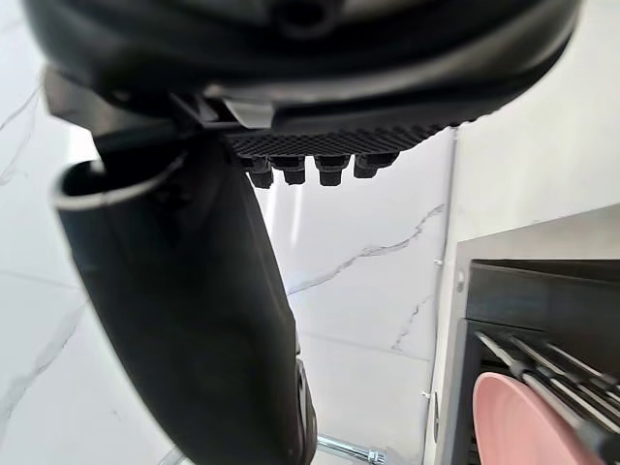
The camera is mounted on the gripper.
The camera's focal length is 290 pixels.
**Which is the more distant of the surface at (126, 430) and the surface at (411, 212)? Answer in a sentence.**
The surface at (126, 430) is further.

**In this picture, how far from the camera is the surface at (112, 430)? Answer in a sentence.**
The depth is 23.9 in.

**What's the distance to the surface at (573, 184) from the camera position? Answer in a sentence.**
I'd estimate 8.6 in.

